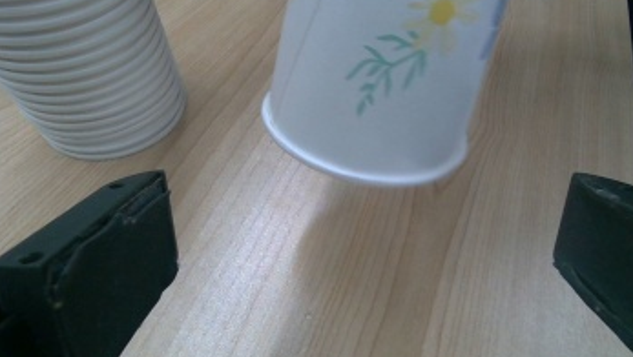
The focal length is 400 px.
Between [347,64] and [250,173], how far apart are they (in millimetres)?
94

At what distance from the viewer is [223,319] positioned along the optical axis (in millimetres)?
152

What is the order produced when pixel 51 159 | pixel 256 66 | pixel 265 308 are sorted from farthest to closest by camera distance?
pixel 256 66 → pixel 51 159 → pixel 265 308

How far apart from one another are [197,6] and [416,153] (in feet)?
0.721

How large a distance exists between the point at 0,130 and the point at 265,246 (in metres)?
0.153

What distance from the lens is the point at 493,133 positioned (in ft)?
0.691

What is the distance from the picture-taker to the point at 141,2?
0.167m

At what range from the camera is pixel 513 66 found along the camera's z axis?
0.246m

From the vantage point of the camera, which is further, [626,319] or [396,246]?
[396,246]

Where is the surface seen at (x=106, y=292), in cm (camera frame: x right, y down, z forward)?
(-3.5, 1.9, 6.8)

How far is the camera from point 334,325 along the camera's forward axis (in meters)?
0.150

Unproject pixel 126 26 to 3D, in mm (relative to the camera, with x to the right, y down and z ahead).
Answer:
(-75, -60, 164)

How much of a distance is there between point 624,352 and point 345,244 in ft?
0.384

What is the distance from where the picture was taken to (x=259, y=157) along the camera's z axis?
0.655 ft

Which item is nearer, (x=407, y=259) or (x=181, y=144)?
(x=407, y=259)

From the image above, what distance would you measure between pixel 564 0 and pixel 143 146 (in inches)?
12.41

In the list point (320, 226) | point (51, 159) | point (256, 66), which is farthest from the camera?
point (256, 66)

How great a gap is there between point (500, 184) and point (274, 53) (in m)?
0.153

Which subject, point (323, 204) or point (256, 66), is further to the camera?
point (256, 66)

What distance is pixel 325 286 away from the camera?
160 mm

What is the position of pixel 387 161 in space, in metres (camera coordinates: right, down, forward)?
(0.023, -0.005, 0.127)

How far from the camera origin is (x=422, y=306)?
0.154m

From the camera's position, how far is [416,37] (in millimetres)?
106
